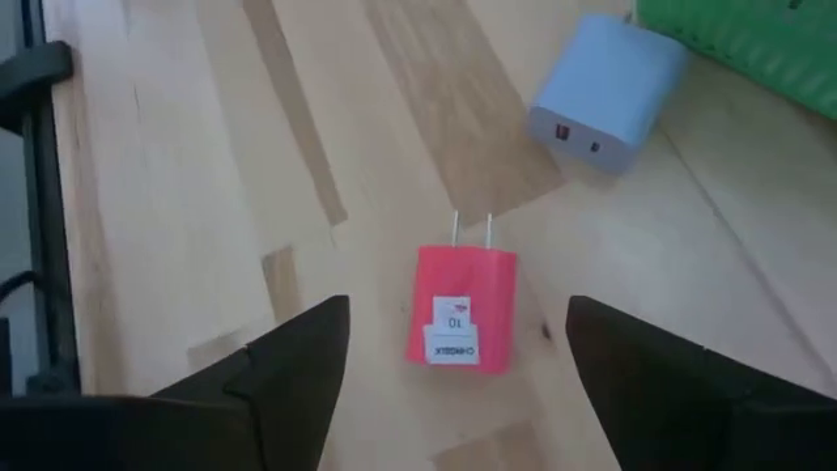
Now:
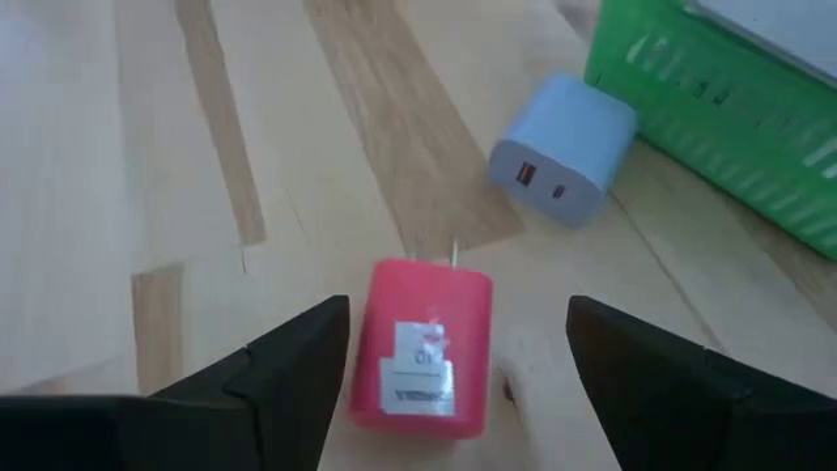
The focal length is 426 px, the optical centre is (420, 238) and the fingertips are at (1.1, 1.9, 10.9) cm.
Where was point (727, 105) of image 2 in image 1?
[804, 8]
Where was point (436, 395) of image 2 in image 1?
[465, 350]
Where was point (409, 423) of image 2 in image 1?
[448, 368]
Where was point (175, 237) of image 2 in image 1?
[283, 224]
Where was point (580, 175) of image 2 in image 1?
[609, 136]
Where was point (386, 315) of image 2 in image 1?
[426, 292]
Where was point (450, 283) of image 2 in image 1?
[477, 261]
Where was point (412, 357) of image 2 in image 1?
[447, 323]
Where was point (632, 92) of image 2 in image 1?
[687, 10]
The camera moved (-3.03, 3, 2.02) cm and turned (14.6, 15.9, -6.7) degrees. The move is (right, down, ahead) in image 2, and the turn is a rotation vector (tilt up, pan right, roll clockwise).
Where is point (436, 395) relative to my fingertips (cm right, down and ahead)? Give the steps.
Same point in image 1: (465, 350)
Lens distortion: small
Without the rotation = (465, 350) rotated by (-14.6, -15.9, 6.7) degrees = (322, 478)
Shift in x = 322 - 436 = -114 px
Pixels from centre = 322 - 420 = -98 px
Depth = (focal length * move right - pixels from centre * move ahead) / shift = (426 * (-3.03) - (-98) * 2.02) / (-114) = (-1290.78 - (-197.96)) / (-114) = -1092.82 / (-114) = 9.6 cm
Right of the camera = (x - centre x) * depth / focal length = (436 - 420) * 9.6 / 426 = 0.4 cm
Down from the camera = (y - centre y) * depth / focal length = (395 - 238) * 9.6 / 426 = 3.5 cm
Offset = (right, down, depth) - fingertips = (0.4, 3.5, 9.6) - (1.1, 1.9, 10.9) = (-0.7, 1.6, -1.3) cm
Between the fingers? maybe
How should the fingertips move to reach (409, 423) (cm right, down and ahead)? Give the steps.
Same point in image 1: (448, 368)
Lens distortion: small
Without the rotation = (448, 368) rotated by (-14.6, -15.9, 6.7) degrees = (299, 501)
Shift in x = 299 - 409 = -110 px
Pixels from centre = 299 - 420 = -121 px
Depth = (focal length * move right - pixels from centre * move ahead) / shift = (426 * (-3.03) - (-121) * 2.02) / (-110) = (-1290.78 - (-244.42)) / (-110) = -1046.36 / (-110) = 9.5 cm
Right of the camera = (x - centre x) * depth / focal length = (409 - 420) * 9.5 / 426 = -0.2 cm
Down from the camera = (y - centre y) * depth / focal length = (423 - 238) * 9.5 / 426 = 4.1 cm
Offset = (right, down, depth) - fingertips = (-0.2, 4.1, 9.5) - (1.1, 1.9, 10.9) = (-1.3, 2.2, -1.4) cm
Between the fingers? maybe
